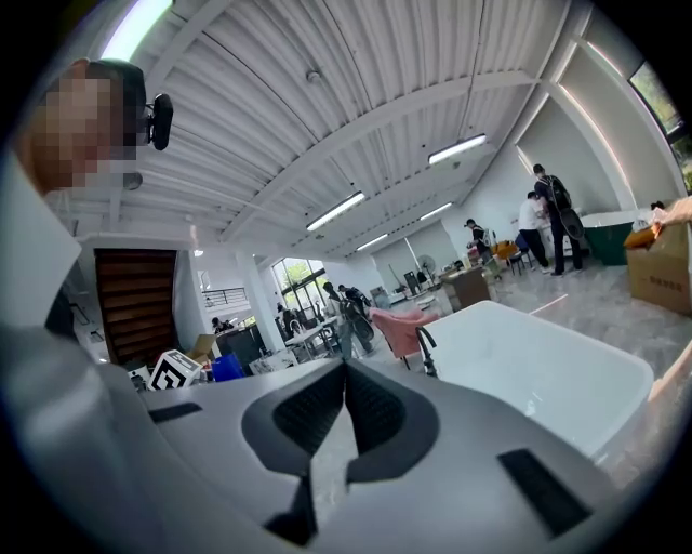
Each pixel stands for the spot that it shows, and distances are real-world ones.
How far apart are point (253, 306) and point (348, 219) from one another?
2.955m

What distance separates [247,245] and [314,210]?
1.459 metres

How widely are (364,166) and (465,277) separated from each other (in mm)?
2346

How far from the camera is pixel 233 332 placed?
6.842 feet

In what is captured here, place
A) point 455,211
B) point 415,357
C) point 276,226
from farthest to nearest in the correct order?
1. point 455,211
2. point 276,226
3. point 415,357

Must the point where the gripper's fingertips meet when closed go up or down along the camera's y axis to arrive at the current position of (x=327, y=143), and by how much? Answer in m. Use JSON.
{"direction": "up", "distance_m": 1.638}

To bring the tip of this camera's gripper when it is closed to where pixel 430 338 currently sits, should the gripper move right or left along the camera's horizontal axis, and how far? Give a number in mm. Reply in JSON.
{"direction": "right", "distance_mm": 386}

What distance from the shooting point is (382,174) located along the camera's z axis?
275.4cm

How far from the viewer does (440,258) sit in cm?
499.0

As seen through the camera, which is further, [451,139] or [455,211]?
[455,211]

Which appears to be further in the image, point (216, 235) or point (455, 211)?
point (455, 211)

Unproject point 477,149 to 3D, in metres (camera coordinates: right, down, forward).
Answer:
(2.893, -2.894, 2.532)

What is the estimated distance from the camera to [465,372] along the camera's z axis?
1.146 metres

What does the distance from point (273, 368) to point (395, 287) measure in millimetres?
4333

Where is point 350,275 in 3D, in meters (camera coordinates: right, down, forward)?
(0.047, -0.074, 5.083)

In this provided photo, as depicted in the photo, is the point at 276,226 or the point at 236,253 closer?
the point at 236,253

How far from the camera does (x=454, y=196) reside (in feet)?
14.260

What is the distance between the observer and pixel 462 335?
130.8 cm

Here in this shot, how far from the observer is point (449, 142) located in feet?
7.320

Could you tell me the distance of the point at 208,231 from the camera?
2054mm

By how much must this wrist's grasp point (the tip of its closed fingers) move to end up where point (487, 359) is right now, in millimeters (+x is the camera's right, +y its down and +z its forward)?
(1258, 693, 1017)

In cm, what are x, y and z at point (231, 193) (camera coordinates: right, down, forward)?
(-157.2, -113.4, 175.8)

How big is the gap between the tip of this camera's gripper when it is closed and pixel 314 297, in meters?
4.960

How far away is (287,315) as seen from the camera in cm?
351.2

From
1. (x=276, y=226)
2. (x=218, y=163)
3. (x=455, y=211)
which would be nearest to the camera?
(x=218, y=163)

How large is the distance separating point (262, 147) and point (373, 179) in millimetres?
2047

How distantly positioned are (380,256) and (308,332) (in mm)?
3337
